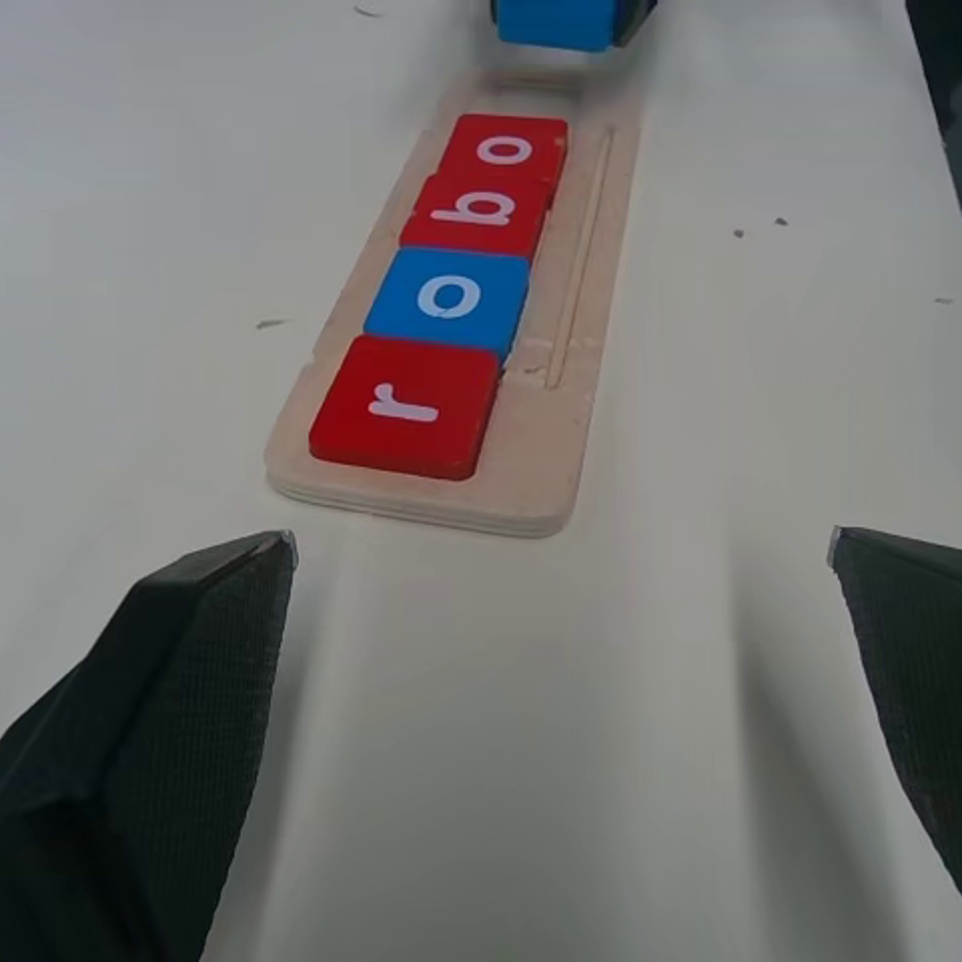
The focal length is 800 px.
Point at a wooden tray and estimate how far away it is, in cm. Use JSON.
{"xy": [522, 492], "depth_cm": 15.3}
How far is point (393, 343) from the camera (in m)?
0.167
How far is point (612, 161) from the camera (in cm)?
22.4
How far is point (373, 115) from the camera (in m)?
0.242
